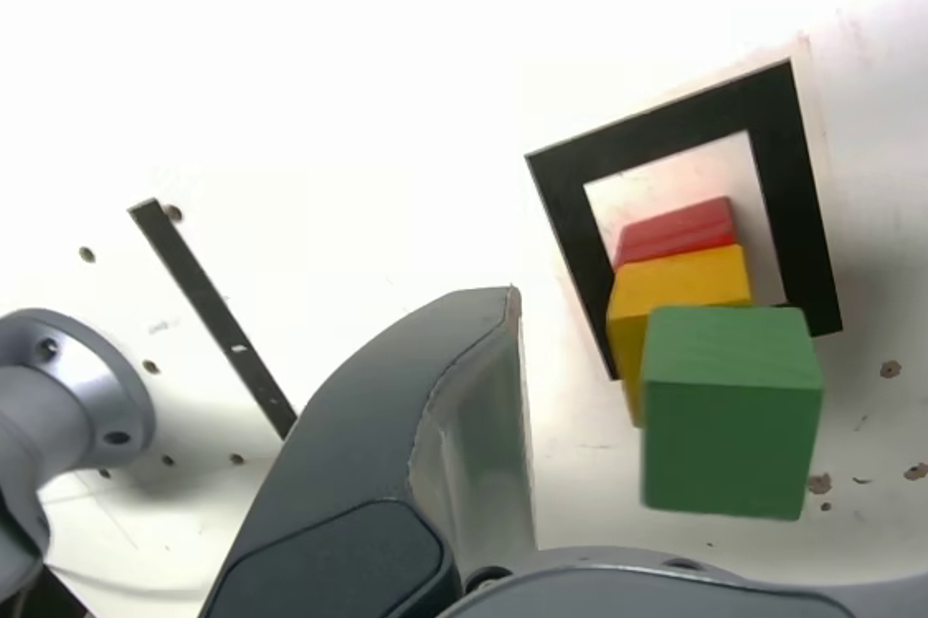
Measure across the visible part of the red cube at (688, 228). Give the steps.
Physical size ≈ 4.2 cm
Endpoints: (617, 244), (734, 218)
Apparent size = √((734 - 617)² + (244 - 218)²) = 120 px
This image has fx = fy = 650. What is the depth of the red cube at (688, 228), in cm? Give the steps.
Distance = focal length · physical size / apparent size = 650 · 4.2 / 120 = 22.8 cm
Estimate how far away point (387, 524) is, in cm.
7.1
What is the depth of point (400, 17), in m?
0.233
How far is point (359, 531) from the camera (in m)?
0.071
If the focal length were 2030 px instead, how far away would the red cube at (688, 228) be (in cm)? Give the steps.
Distance = focal length · physical size / apparent size = 2030 · 4.2 / 120 = 71.0 cm
